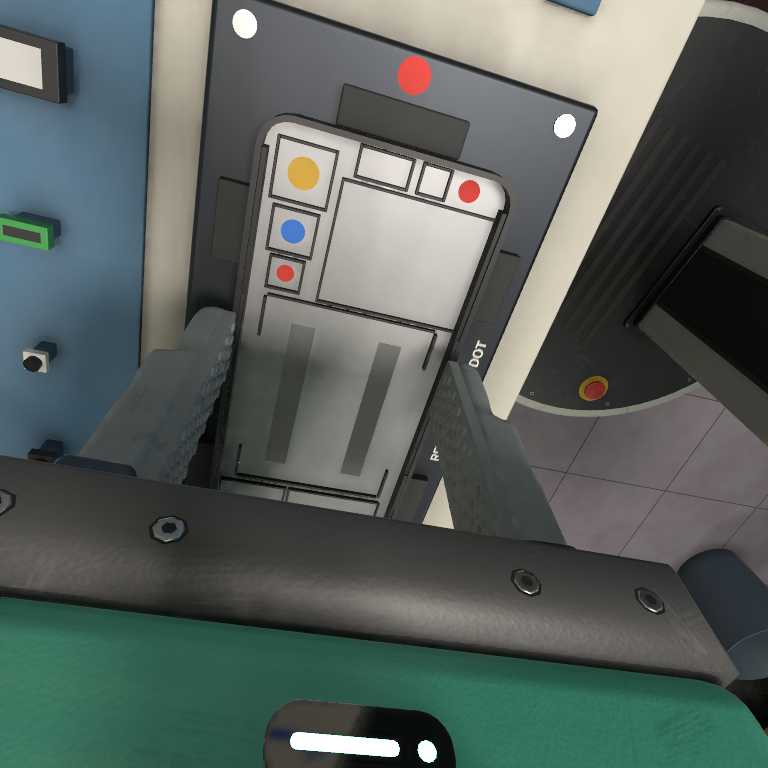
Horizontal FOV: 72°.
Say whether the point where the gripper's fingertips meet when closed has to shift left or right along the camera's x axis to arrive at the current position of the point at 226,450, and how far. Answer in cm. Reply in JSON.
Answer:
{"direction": "left", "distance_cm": 4.6}

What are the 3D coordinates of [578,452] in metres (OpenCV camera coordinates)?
(0.474, 0.167, 1.279)

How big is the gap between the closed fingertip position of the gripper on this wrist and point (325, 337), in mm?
17

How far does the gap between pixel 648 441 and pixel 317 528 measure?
4.491ft

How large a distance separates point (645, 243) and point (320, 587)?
79.1cm

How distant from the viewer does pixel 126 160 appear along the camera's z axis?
0.156 metres

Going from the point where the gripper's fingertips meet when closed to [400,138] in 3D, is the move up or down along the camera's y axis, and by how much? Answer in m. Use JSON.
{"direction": "up", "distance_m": 0.062}

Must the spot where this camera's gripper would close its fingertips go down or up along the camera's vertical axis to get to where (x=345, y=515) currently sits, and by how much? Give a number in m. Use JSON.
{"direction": "down", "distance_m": 0.026}

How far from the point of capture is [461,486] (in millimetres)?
131

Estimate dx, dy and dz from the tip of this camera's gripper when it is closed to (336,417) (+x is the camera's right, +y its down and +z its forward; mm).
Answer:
(-3, 19, 31)

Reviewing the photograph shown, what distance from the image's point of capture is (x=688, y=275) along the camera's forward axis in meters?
0.720

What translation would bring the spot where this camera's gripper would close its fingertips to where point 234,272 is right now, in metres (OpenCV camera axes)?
(-0.033, -0.029, 0.003)

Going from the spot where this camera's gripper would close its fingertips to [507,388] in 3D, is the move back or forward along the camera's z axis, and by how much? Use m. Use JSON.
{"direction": "forward", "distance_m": 0.045}

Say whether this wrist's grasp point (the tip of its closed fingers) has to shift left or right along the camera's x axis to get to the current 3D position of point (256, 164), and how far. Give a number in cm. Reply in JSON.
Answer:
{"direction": "left", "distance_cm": 2.0}

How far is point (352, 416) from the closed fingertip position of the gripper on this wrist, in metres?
0.036

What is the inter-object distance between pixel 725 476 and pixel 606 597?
1539 mm

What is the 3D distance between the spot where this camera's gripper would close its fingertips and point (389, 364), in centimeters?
2.6

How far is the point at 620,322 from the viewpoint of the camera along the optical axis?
793 mm

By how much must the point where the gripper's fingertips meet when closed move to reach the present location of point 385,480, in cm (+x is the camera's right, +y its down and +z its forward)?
(1.5, 4.5, 4.6)

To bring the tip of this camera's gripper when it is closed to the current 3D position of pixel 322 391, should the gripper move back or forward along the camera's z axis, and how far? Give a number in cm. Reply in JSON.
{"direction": "forward", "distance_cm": 2.5}
